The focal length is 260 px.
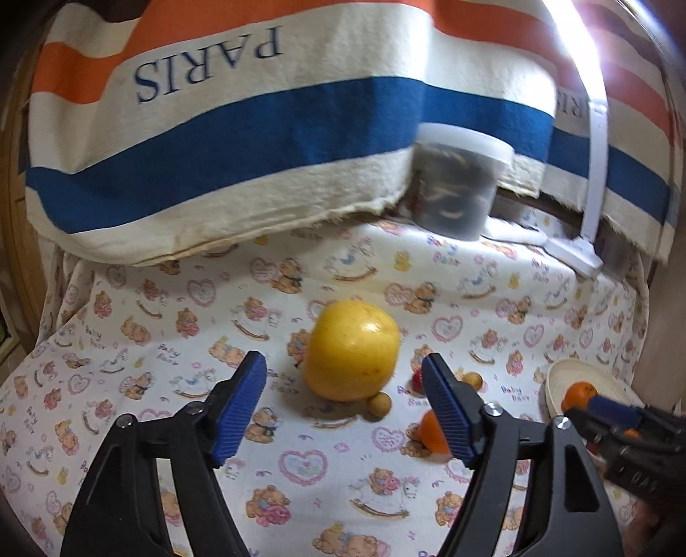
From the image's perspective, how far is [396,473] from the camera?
0.163 meters

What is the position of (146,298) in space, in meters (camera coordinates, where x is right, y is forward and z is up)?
(-0.226, 0.244, -0.014)

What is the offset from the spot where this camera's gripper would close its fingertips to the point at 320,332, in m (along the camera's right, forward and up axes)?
(-0.016, 0.066, 0.000)

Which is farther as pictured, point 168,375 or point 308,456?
point 168,375

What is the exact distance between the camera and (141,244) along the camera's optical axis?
16.6cm

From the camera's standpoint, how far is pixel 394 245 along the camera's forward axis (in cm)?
23.0

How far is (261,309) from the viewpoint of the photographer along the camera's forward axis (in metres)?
0.255

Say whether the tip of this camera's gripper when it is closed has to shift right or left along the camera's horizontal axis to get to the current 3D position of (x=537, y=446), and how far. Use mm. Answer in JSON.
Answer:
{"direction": "right", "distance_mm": 61}

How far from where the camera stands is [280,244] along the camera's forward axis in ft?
0.764

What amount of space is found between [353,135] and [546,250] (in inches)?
11.56

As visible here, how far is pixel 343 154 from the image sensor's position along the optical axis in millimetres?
173

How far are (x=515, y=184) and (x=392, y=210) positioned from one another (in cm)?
15.6

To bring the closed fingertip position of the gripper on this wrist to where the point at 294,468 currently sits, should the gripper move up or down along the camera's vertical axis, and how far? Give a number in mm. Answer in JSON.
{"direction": "down", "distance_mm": 101}

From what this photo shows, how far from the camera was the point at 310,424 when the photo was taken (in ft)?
0.651

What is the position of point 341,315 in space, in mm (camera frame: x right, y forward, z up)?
(0, 200, -22)

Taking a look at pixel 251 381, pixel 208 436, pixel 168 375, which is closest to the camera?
pixel 208 436

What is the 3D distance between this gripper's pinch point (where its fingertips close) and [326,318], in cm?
7.3

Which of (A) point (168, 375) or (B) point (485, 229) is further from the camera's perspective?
(B) point (485, 229)

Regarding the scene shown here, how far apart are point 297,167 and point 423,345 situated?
21.6 cm

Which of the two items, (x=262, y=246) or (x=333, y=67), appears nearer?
(x=333, y=67)

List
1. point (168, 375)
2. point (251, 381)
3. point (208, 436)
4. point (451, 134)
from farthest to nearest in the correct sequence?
point (168, 375), point (451, 134), point (251, 381), point (208, 436)

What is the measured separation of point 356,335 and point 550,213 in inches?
15.26

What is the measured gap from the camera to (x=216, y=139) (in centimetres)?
15.6

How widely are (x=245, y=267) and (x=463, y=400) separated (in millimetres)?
220

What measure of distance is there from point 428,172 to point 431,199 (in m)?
0.027

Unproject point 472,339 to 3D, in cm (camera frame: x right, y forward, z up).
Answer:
(14.9, 27.0, -6.1)

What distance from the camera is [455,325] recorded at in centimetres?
26.5
